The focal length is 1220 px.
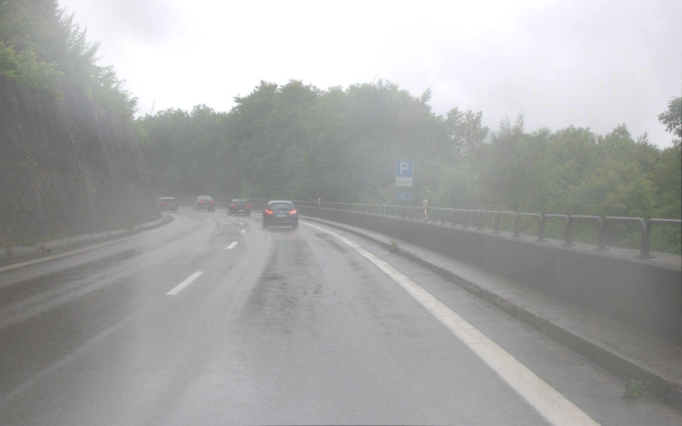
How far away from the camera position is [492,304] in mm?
17537

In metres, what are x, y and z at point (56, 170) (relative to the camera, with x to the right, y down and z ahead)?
(-9.18, -1.22, 39.57)

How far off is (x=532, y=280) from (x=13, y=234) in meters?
16.9

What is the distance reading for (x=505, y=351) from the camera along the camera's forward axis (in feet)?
39.6

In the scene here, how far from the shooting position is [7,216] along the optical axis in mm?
31429

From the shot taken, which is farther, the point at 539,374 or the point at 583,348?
the point at 583,348

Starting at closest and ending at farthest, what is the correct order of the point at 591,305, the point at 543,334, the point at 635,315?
the point at 635,315
the point at 543,334
the point at 591,305

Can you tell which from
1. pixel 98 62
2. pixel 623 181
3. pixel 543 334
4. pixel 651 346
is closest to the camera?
pixel 651 346

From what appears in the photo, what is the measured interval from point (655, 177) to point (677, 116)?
44739 millimetres

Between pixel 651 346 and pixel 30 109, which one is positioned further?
pixel 30 109

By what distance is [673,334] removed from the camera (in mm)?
11429

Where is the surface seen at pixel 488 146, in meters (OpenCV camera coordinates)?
(9.49, -3.93, 76.88)

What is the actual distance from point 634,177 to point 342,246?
129 ft

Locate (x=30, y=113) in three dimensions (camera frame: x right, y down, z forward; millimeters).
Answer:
(-9644, -2953, 38094)

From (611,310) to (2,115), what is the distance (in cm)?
2403

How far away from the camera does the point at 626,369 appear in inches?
401

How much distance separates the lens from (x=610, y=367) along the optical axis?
10.8 m

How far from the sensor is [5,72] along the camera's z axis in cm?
3613

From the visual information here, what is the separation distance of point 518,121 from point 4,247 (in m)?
36.7

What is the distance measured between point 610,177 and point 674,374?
2675 inches

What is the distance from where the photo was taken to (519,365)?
1117 centimetres

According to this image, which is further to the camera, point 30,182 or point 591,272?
point 30,182

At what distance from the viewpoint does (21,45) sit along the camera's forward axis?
40.5m
